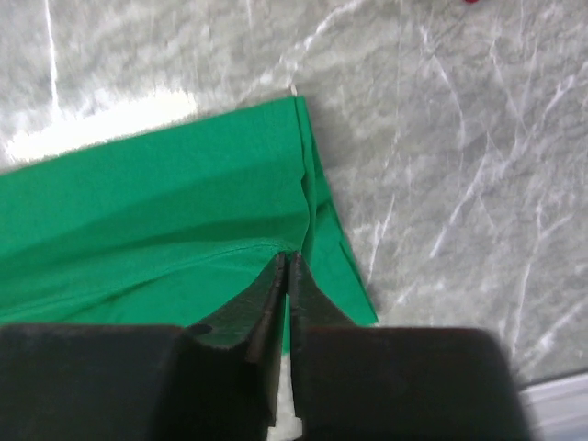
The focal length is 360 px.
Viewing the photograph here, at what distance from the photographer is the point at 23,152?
24.2 cm

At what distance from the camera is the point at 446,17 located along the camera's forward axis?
22.9 centimetres

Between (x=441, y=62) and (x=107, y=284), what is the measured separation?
282mm

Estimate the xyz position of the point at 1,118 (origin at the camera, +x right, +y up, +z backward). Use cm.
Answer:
(-19.8, 6.6, -23.6)

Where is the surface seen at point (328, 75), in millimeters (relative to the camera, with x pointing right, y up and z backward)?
(18, 93, -236)

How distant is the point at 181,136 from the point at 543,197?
0.263 metres

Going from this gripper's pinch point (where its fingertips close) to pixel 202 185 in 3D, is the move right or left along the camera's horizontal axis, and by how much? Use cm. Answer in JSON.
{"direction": "left", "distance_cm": 6.3}

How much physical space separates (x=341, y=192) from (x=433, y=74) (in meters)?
0.099

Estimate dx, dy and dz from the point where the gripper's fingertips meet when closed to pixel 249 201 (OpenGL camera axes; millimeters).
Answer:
(-31, 30, -104)

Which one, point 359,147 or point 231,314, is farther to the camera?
point 359,147

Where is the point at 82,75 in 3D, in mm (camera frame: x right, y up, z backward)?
(-141, 92, -231)

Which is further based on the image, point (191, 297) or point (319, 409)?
point (191, 297)

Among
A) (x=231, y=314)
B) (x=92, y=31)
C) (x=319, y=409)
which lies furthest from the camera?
(x=92, y=31)

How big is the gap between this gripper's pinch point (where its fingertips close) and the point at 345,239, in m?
0.123

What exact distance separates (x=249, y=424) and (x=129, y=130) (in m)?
0.226

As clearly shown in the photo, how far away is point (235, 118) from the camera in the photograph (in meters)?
0.240

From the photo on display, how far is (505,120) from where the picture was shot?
0.247 meters

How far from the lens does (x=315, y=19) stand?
226 millimetres

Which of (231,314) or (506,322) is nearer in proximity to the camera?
(231,314)

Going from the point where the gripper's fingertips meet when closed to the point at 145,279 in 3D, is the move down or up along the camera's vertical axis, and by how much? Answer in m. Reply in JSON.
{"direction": "down", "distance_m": 0.027}

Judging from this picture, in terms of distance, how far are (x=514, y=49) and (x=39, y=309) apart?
0.384 meters

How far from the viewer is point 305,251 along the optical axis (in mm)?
263

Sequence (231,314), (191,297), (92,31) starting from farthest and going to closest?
(191,297) → (92,31) → (231,314)

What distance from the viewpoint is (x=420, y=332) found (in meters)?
0.034

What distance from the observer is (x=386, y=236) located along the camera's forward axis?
10.53 inches

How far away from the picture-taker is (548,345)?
0.299 metres

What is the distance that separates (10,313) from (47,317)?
0.027 metres
